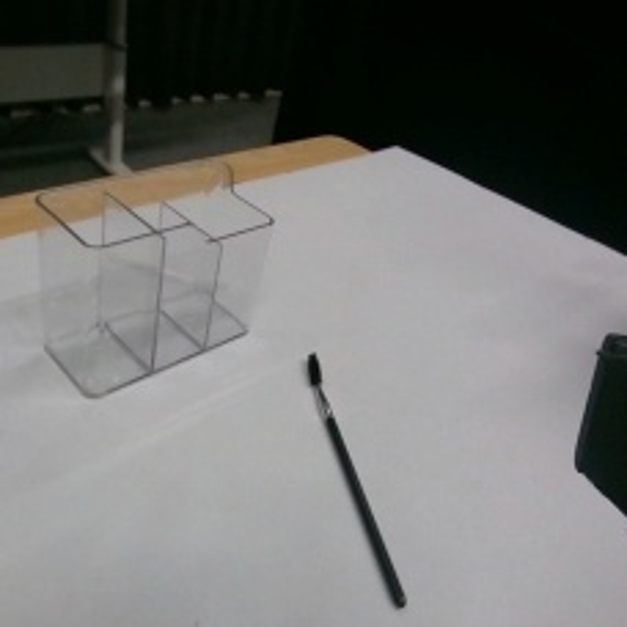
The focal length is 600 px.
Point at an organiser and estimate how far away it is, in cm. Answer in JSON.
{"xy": [155, 240], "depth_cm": 30.2}
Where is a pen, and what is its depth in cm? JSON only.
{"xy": [314, 364], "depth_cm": 38.7}
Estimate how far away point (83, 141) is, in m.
2.145
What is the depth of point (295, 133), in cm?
166.8
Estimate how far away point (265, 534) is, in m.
0.291
